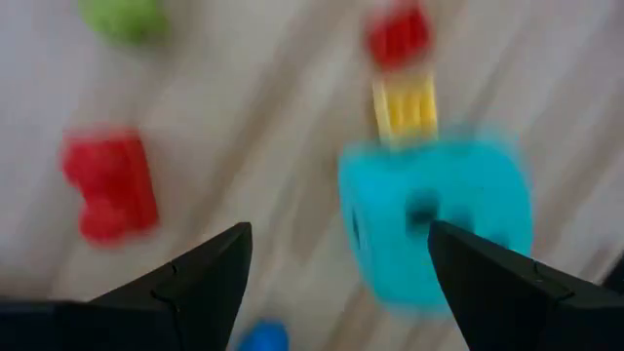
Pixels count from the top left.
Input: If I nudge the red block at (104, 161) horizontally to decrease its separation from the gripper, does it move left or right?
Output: right
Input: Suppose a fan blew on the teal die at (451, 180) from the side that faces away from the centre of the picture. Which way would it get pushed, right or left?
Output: left
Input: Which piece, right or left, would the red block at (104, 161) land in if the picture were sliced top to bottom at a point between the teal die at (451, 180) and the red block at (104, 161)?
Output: left
